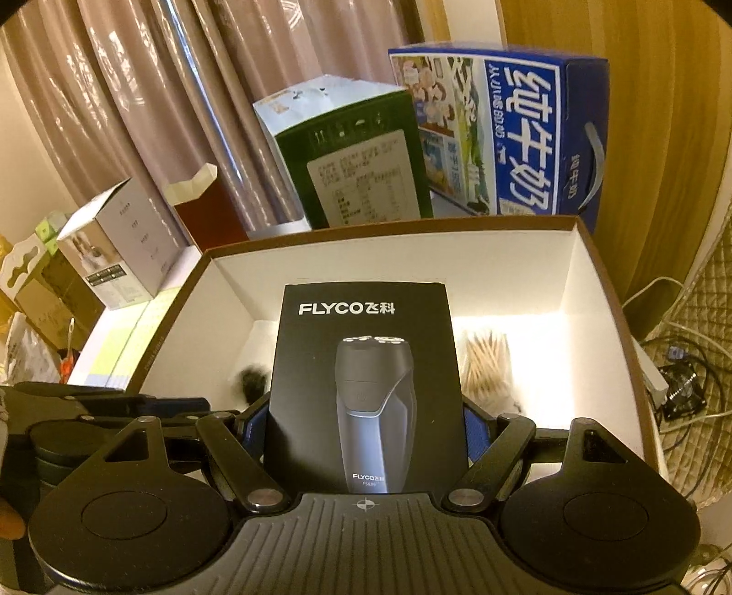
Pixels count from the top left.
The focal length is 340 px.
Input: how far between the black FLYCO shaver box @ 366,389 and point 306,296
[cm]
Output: about 5.0cm
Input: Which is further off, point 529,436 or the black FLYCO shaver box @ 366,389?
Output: the black FLYCO shaver box @ 366,389
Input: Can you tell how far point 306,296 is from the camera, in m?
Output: about 0.144m
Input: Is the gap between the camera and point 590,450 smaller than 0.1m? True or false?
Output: true
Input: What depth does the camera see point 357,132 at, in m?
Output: about 0.262m
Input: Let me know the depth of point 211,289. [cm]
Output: about 32.1cm
